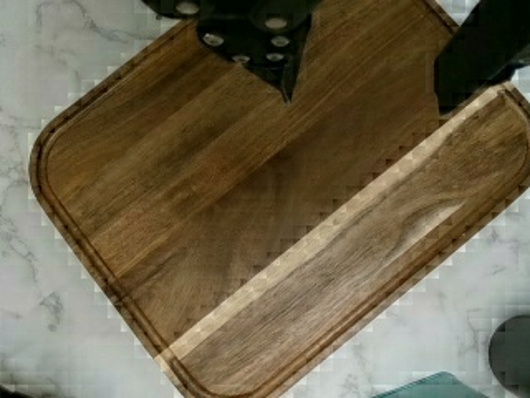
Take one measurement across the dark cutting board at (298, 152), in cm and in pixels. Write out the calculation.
Actual size ≈ 38.9 cm
Edge pixels: (112, 301), (455, 27)
Apparent size = √((455 − 112)² + (301 − 27)²) = 439 px
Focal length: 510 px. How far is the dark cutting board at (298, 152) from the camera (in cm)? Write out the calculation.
Distance = focal length × actual size ÷ apparent size = 510 × 38.9 ÷ 439 = 45.2 cm
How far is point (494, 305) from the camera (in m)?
0.44
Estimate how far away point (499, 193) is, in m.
0.45
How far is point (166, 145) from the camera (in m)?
0.46
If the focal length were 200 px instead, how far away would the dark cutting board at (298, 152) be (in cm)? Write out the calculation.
Distance = focal length × actual size ÷ apparent size = 200 × 38.9 ÷ 439 = 17.7 cm
